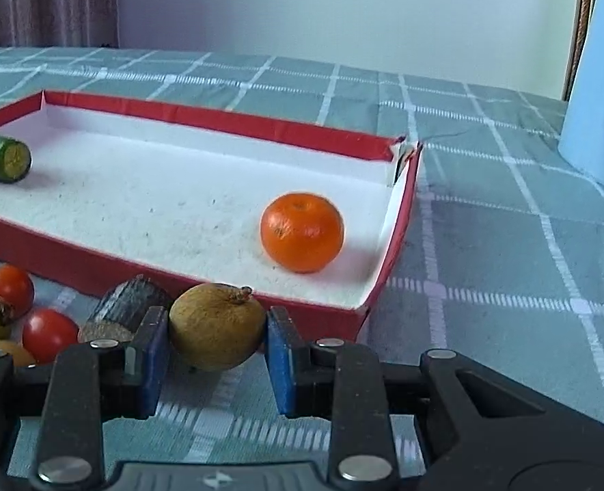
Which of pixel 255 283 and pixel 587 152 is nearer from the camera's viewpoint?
pixel 255 283

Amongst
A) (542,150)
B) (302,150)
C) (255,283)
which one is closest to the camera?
(255,283)

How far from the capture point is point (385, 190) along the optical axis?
1.158ft

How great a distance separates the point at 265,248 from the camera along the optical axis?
0.864 ft

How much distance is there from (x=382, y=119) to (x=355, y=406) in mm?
445

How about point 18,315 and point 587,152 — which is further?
point 587,152

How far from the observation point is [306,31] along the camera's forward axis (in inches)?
45.36

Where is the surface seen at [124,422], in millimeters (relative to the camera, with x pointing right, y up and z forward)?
(-65, -68, 177)

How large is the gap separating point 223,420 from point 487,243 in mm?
204

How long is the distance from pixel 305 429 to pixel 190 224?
154 mm

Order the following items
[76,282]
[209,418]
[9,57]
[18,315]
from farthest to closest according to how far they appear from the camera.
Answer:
1. [9,57]
2. [76,282]
3. [18,315]
4. [209,418]

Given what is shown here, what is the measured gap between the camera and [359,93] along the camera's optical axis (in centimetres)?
57.1

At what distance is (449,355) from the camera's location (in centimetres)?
9.5

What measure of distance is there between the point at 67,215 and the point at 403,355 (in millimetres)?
211

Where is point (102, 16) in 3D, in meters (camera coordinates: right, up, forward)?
(-0.567, 0.666, 1.300)

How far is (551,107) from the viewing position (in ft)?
2.04

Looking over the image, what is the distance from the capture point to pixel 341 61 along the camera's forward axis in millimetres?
1154

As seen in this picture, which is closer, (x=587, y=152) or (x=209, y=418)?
(x=209, y=418)

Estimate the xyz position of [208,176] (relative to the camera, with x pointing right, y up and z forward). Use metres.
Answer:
(-0.065, 0.048, 0.351)

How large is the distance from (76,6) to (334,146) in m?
1.20

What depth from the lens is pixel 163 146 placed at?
1.259 ft

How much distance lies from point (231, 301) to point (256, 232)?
6.54 inches

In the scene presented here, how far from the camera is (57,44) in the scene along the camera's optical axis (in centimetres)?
119.1
